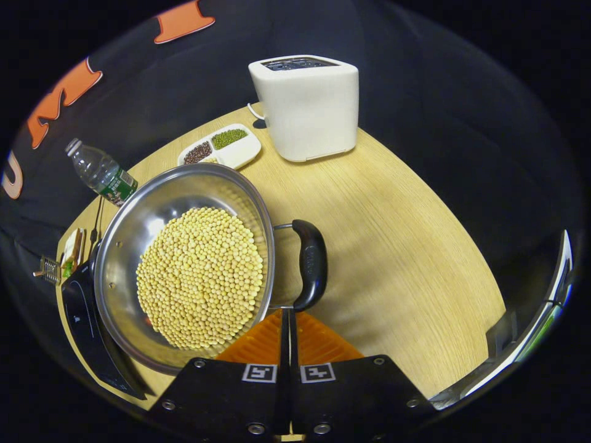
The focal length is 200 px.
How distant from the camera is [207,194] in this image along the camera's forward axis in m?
0.230

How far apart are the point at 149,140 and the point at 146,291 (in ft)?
1.720

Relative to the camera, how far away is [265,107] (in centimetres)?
20.9

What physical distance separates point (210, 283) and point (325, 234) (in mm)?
141

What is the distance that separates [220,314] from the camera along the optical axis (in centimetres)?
17.2

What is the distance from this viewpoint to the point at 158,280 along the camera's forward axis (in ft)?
0.646

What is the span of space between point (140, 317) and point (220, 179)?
0.232m

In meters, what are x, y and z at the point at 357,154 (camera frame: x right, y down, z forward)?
(0.094, -0.115, 0.271)

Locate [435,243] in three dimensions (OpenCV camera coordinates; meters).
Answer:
(0.162, 0.027, 0.186)

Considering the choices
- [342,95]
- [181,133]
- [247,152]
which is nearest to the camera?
[342,95]

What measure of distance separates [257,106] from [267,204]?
1.196 feet

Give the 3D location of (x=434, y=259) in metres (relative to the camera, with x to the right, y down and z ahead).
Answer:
(0.155, 0.047, 0.177)

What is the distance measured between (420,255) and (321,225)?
120 millimetres

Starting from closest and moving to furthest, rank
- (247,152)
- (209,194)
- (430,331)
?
1. (430,331)
2. (209,194)
3. (247,152)

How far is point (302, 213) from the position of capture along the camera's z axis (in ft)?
0.771

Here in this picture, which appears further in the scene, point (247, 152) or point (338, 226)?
point (247, 152)

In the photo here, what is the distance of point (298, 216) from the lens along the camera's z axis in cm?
23.3

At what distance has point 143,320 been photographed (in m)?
0.167

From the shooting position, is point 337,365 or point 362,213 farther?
point 362,213

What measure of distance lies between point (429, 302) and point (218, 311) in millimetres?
220

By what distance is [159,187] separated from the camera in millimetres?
219

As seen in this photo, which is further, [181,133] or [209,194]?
[181,133]

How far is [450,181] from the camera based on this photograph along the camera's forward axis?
0.504 m
